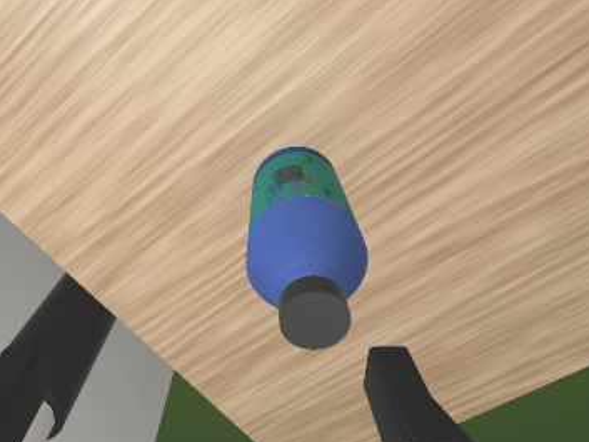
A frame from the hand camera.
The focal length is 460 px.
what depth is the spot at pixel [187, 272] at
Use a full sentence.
The spot at pixel [187, 272] is at a depth of 36.5 cm.
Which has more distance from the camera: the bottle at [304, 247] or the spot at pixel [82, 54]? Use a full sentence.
Between the spot at pixel [82, 54] and the bottle at [304, 247], the greater distance from the camera belongs to the spot at pixel [82, 54].
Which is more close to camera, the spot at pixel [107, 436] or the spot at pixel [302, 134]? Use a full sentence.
Comparing the spot at pixel [107, 436] and the spot at pixel [302, 134], the smaller distance from the camera belongs to the spot at pixel [302, 134].
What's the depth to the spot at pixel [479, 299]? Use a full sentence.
The camera sees the spot at pixel [479, 299] at a depth of 38.9 cm.
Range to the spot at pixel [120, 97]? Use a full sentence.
The range from the camera to the spot at pixel [120, 97] is 30.9 cm.
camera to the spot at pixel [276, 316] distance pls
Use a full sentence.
The spot at pixel [276, 316] is at a depth of 38.7 cm.
